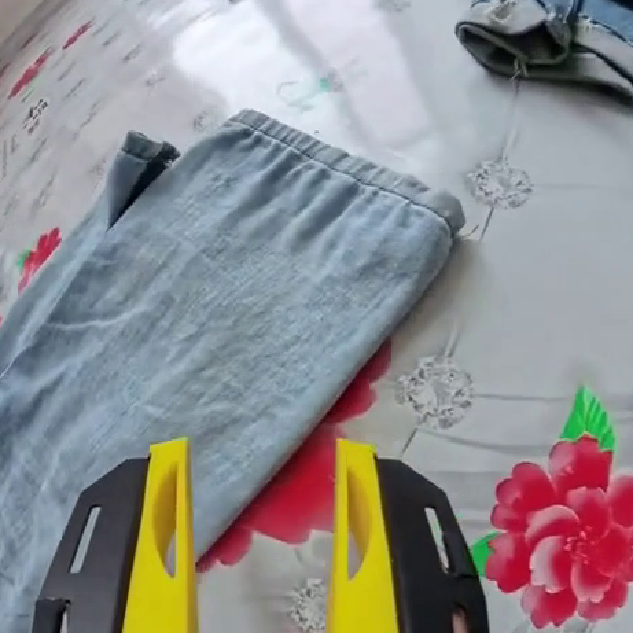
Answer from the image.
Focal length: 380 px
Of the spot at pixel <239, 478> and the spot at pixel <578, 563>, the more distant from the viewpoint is the spot at pixel <239, 478>.
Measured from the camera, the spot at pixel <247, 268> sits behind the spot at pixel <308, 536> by 6 cm.
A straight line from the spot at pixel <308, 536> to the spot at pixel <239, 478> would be 5 cm long.
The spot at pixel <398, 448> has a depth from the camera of 18 cm.
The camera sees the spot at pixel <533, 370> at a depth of 17 cm.
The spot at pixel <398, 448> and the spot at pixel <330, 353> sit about 6 cm from each other.
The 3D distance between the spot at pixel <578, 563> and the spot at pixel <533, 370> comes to 9 cm.
